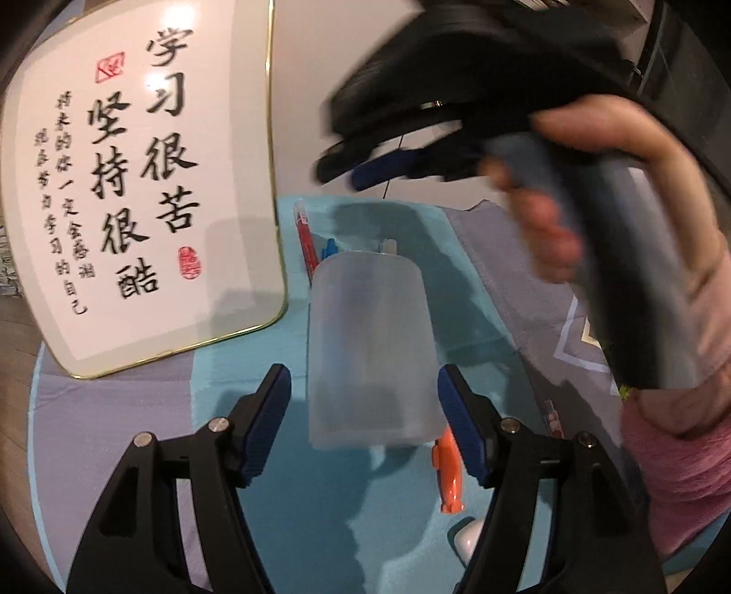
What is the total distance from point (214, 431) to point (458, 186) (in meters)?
0.568

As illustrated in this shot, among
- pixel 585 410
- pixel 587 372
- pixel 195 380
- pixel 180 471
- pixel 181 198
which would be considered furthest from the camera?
pixel 587 372

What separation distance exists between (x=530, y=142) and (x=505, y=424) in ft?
0.313

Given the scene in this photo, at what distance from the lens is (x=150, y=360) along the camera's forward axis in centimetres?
14.3

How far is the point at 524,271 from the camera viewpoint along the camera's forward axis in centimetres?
29.0

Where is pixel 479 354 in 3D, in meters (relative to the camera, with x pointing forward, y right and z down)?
(0.208, 0.090, 0.045)

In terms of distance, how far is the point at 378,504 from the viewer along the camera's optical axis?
131 mm

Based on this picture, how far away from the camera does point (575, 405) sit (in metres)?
0.194

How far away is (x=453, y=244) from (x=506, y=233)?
10.7cm

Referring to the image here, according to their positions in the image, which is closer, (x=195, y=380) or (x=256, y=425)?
(x=256, y=425)

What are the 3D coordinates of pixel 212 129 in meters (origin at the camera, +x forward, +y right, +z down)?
(0.110, -0.080, -0.087)

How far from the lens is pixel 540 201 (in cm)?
7.8

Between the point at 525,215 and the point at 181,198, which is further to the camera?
the point at 181,198

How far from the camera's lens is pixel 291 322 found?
190mm

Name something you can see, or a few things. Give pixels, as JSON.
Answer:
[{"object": "blue-and-grey cloth", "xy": [84, 445]}]

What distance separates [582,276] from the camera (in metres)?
0.071

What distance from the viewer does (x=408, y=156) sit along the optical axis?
0.157m

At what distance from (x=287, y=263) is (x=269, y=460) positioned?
149 mm
